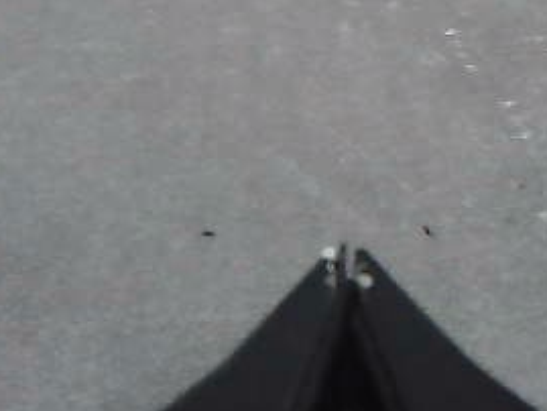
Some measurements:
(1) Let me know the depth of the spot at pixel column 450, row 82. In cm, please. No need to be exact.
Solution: Around 38 centimeters.
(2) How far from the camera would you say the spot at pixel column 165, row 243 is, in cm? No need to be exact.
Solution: I'd estimate 31 centimeters.
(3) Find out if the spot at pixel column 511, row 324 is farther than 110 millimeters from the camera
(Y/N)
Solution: Y
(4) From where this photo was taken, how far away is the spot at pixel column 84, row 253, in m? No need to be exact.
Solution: Roughly 0.30 meters from the viewpoint.
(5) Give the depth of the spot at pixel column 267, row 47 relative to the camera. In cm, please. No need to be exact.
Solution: 40 centimeters from the camera.
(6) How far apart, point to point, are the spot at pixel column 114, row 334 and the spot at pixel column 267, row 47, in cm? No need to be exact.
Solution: About 17 centimeters.
